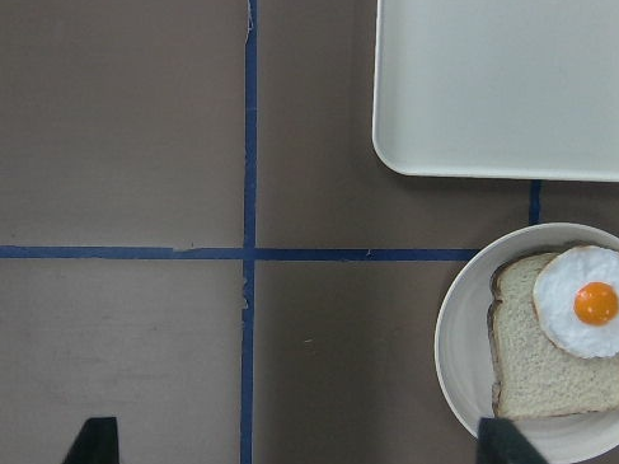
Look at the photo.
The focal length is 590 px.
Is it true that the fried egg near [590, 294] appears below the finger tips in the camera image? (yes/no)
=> No.
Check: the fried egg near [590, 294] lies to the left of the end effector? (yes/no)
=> no
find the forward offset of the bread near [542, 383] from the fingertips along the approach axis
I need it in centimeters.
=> About 31.4 centimeters along the axis.
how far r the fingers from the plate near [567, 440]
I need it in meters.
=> 0.435 meters away.
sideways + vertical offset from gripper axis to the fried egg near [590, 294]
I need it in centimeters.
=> Go 25.9 centimeters to the right and 3.6 centimeters down.
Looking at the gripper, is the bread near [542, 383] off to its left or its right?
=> Right, as far as I can tell.
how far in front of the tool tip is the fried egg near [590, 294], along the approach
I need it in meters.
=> Roughly 0.310 meters.
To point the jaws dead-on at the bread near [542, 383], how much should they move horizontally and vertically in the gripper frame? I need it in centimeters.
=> In the gripper's own frame, pointing the fingers straight at the bread near [542, 383] calls for a shift of 22.7 centimeters to the right and 11.2 centimeters down.
